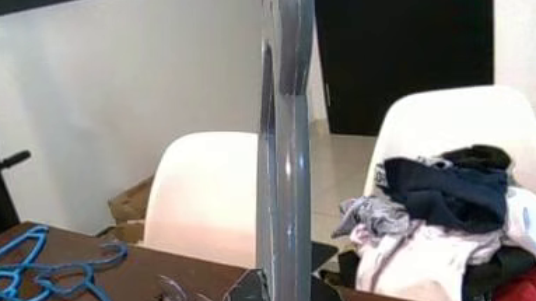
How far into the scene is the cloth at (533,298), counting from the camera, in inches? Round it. 33 inches
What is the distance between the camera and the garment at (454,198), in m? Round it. 0.86 metres
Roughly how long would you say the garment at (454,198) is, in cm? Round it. 19 centimetres
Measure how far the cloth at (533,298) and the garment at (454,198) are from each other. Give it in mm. 186 millimetres
